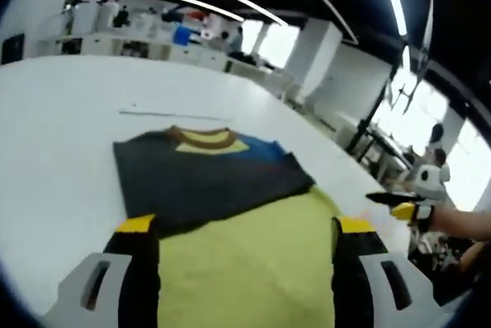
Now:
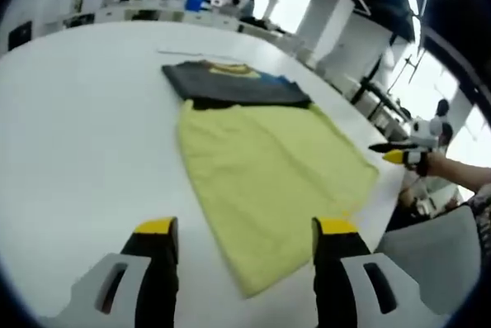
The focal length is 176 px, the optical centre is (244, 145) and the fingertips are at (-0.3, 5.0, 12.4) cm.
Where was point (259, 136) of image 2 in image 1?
[242, 270]
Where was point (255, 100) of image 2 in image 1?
[238, 204]
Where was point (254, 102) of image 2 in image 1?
[237, 208]
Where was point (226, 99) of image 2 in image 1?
[196, 217]
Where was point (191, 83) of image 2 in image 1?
[144, 183]
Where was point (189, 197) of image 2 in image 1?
out of view
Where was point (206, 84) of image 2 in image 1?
[169, 183]
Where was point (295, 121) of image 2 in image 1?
[292, 219]
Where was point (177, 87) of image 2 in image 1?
[124, 192]
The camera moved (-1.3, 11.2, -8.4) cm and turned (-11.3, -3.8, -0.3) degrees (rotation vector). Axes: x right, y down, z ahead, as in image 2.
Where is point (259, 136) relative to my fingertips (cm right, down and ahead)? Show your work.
In image 1: (242, 270)
Lens distortion: too large to triangulate
Depth ≈ 24.6 cm
Right of the camera = (x - centre x) · depth / focal length = (259 - 244) · 24.6 / 176 = 2.1 cm
Down from the camera = (y - centre y) · depth / focal length = (136 - 145) · 24.6 / 176 = -1.3 cm
From the fingertips = (right, down, depth) - fingertips = (2.1, -1.3, 24.6) - (-0.3, 5.0, 12.4) = (2.4, -6.3, 12.2) cm
Between the fingers? no
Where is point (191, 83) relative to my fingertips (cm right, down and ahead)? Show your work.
In image 1: (144, 183)
Lens distortion: too large to triangulate
Depth ≈ 27.1 cm
Right of the camera ≈ -8.8 cm
Down from the camera ≈ -10.2 cm
From the fingertips = (right, down, depth) - fingertips = (-8.8, -10.2, 27.1) - (-0.3, 5.0, 12.4) = (-8.5, -15.2, 14.7) cm
Between the fingers? no
